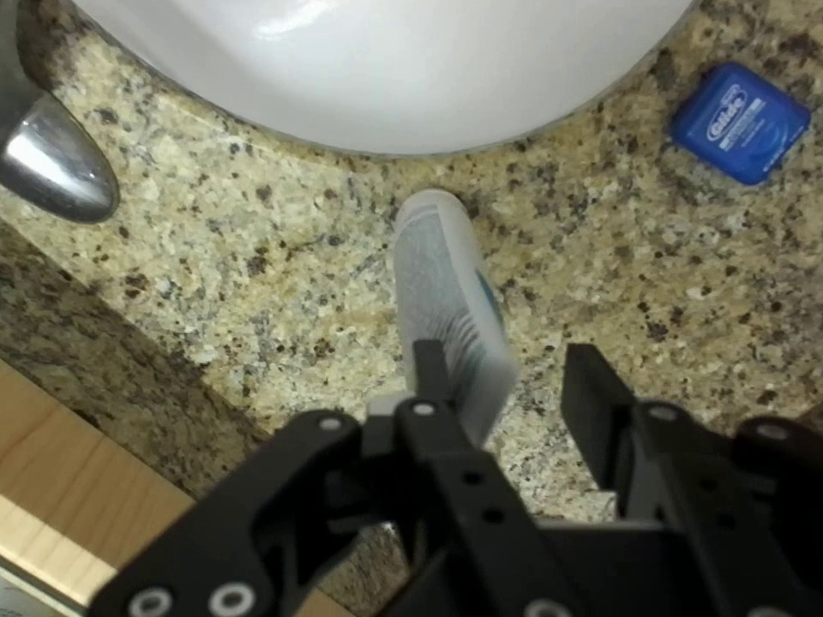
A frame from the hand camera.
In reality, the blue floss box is 5.0 centimeters wide.
